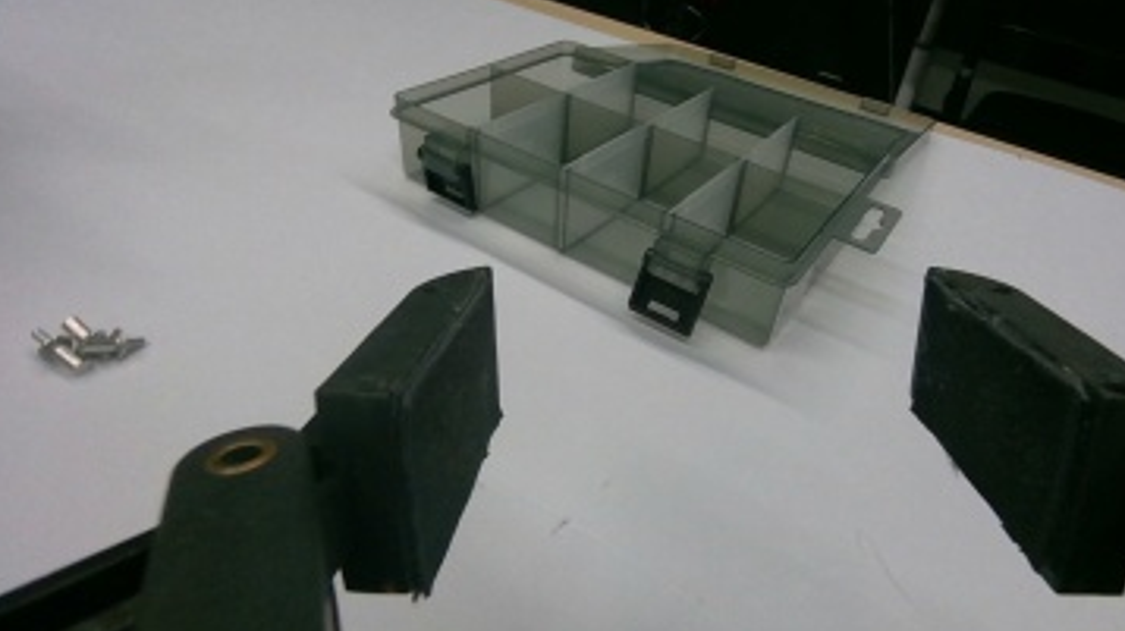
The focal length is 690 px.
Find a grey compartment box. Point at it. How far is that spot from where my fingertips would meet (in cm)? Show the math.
Where the fingertips would meet: at (703, 309), depth: about 11.2 cm
Grey compartment box: at (652, 155), depth: about 31.8 cm
Forward = object depth - fingertip depth = 31.8 - 11.2 = 20.6 cm
Right of the fingertips: about -0.8 cm
Down from the fingertips: about -5.9 cm
Straight-line distance = sqrt(forward^2 + right^2 + down^2) = sqrt(20.6^2 + (-0.8)^2 + (-5.9)^2) = 21.4 cm
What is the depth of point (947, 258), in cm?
33.3
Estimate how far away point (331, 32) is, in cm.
47.4
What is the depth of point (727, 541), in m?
0.19
